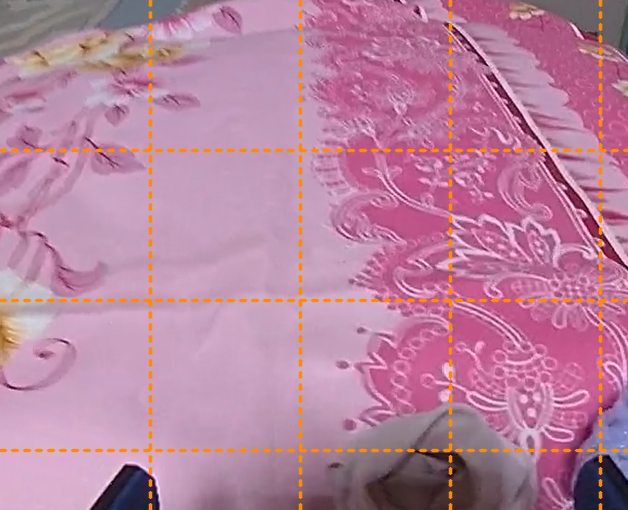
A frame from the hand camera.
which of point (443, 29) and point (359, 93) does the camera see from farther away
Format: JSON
{"result": "point (443, 29)"}

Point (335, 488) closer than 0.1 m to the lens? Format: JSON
{"result": false}

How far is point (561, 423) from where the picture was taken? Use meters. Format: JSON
{"result_m": 0.170}

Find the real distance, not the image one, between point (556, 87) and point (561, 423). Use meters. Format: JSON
{"result_m": 0.291}

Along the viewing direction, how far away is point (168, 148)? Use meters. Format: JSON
{"result_m": 0.313}

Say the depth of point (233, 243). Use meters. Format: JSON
{"result_m": 0.246}

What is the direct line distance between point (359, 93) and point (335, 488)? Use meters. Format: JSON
{"result_m": 0.268}

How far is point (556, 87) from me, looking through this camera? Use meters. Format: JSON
{"result_m": 0.375}

